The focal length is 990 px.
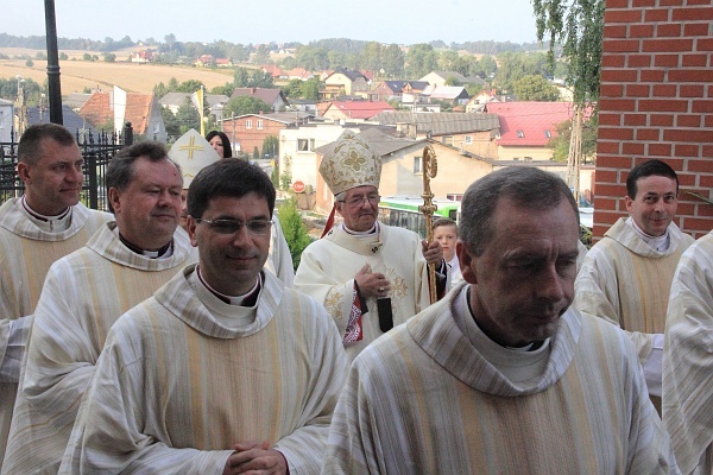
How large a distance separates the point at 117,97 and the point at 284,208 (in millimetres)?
14302

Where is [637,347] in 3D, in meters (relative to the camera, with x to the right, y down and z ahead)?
(1.39, 0.55, 4.93)

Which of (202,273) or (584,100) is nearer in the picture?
(202,273)

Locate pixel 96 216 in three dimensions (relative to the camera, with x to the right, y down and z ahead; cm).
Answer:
(-142, -11, 543)

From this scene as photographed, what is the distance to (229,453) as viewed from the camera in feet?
10.2

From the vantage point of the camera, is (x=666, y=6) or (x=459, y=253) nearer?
(x=459, y=253)

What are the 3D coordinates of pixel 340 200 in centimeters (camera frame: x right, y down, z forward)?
(-9, -22, 586)

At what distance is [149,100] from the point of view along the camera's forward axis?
32656 millimetres

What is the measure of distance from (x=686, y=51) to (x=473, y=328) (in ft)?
12.7

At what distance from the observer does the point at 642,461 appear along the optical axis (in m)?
2.41

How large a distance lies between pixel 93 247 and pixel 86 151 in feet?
15.5

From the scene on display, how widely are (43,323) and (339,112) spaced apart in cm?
5200

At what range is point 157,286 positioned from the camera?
14.5 feet

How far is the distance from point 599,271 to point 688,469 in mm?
1158

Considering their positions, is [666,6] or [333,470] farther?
[666,6]

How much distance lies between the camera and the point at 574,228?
2.21m

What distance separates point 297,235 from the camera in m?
16.0

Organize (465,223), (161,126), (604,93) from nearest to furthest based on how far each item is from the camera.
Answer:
1. (465,223)
2. (604,93)
3. (161,126)

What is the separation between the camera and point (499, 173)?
2279mm

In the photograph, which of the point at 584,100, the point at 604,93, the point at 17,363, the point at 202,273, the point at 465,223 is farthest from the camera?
the point at 584,100

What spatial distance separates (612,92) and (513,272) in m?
3.95

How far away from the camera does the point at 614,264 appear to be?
529 centimetres

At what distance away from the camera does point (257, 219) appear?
3.25m
